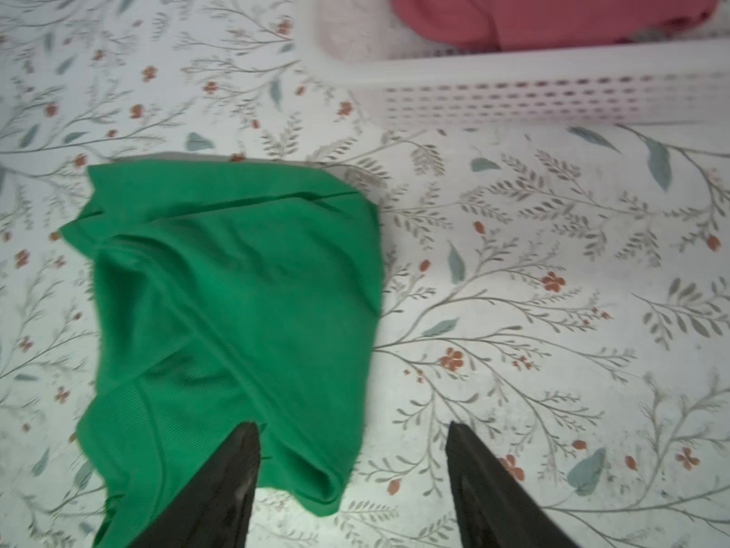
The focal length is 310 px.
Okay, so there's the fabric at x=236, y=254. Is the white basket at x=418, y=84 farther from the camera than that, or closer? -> Closer.
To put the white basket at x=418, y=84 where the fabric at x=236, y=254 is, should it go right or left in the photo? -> Left.
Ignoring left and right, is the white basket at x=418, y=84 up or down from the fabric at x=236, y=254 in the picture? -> Up.
